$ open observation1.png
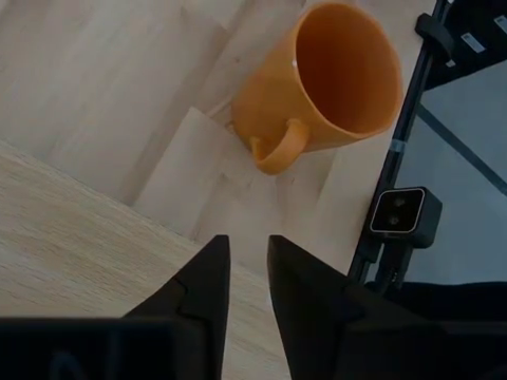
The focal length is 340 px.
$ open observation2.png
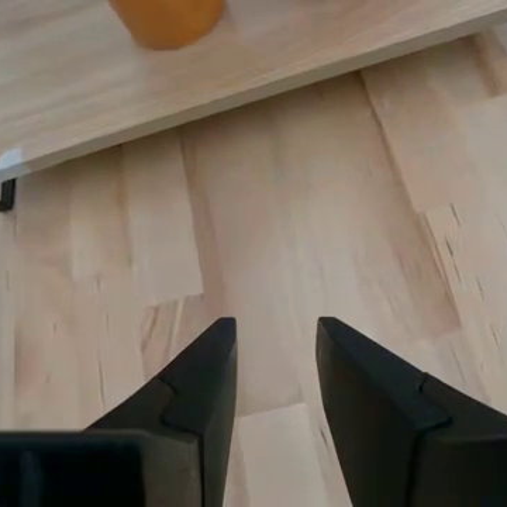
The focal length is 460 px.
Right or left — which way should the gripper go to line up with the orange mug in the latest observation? left
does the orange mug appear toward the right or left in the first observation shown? right
